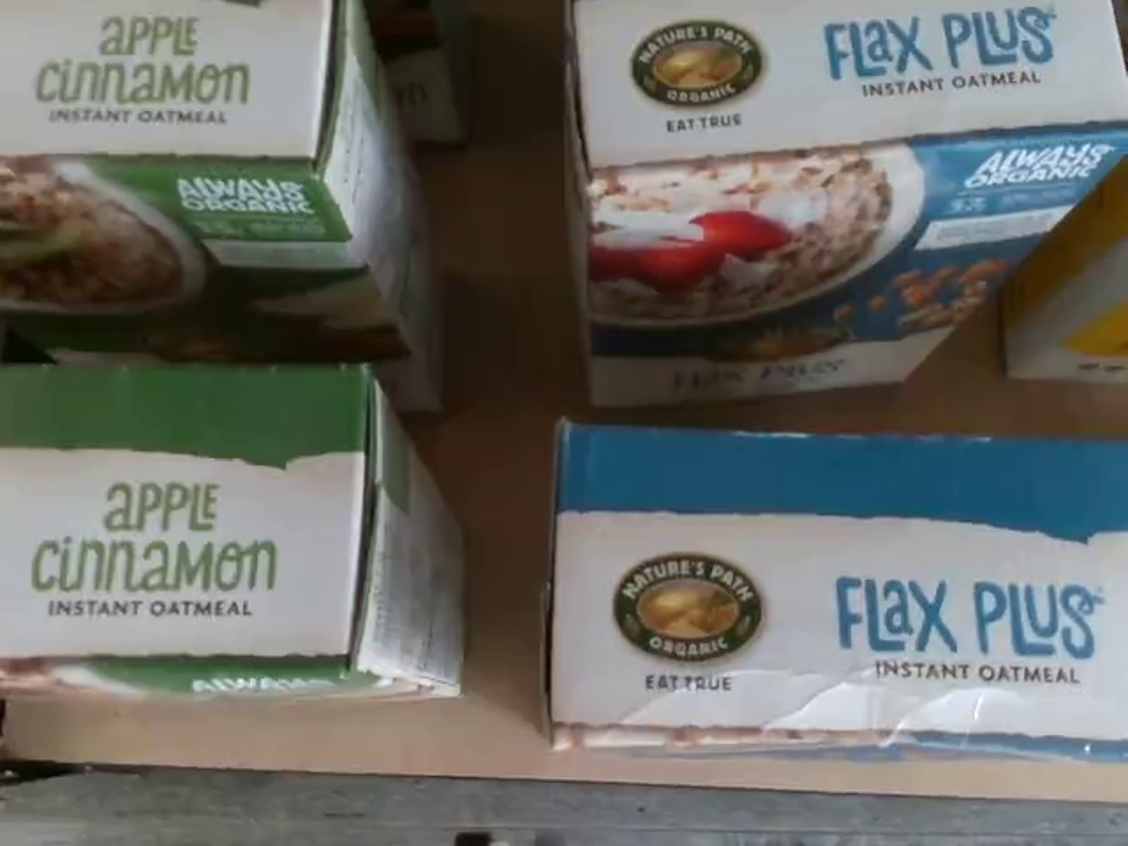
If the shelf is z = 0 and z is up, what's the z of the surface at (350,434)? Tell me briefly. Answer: Its height is 0.202 m.
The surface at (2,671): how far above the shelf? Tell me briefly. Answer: Its height is 0.204 m.
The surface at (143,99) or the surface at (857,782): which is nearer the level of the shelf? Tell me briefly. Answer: The surface at (857,782) is lower.
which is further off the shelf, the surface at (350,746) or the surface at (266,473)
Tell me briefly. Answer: The surface at (266,473) is higher.
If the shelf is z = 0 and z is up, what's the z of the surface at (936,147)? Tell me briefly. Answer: Its height is 0.201 m.
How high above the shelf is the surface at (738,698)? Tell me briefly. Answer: It's 0.207 m up.
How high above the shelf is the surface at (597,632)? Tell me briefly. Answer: It's 0.205 m up.
